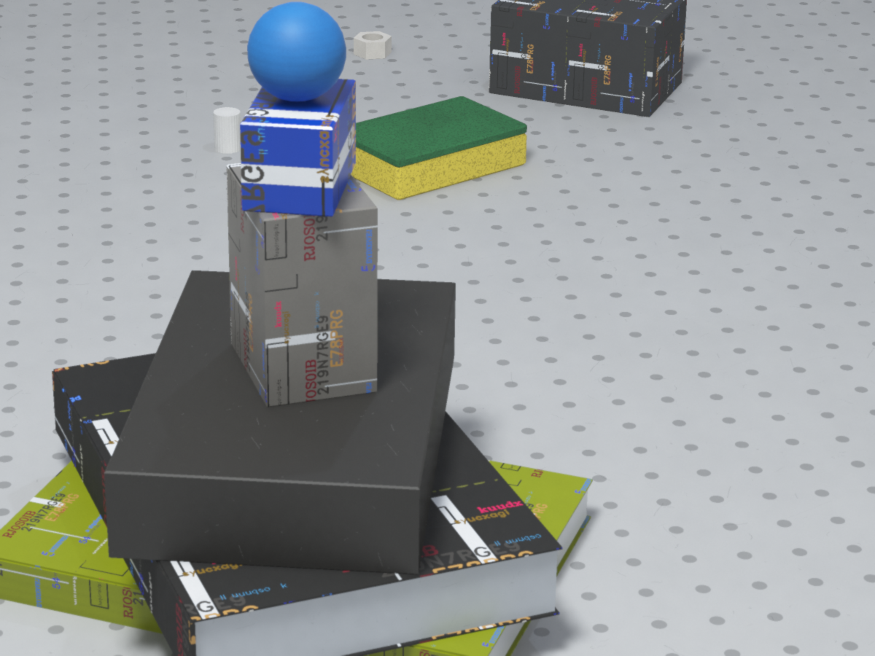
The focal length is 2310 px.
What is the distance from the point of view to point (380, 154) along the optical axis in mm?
1507

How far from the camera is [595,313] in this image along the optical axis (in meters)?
1.356

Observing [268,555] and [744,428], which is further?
[744,428]

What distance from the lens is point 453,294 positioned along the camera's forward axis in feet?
3.746

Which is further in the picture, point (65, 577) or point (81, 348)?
point (81, 348)

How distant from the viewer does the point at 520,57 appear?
1675 mm

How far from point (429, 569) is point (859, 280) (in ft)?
1.665

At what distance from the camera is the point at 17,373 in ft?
4.184

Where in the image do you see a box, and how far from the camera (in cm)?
[285, 460], 98.6 cm

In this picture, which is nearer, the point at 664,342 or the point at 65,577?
the point at 65,577

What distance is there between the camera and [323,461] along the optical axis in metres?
0.986

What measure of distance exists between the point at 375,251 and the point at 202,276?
0.169 metres

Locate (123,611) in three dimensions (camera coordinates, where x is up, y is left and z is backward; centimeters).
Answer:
(-12.9, 14.2, -104.6)

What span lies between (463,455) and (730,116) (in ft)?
2.124

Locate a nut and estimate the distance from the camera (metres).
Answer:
[372, 45], 1.756 metres

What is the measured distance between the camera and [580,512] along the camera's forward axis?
112.7 cm

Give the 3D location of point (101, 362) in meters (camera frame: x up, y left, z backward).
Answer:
(-0.017, 0.169, -1.163)

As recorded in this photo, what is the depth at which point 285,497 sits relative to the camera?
973mm

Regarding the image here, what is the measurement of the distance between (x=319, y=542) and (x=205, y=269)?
45.2cm
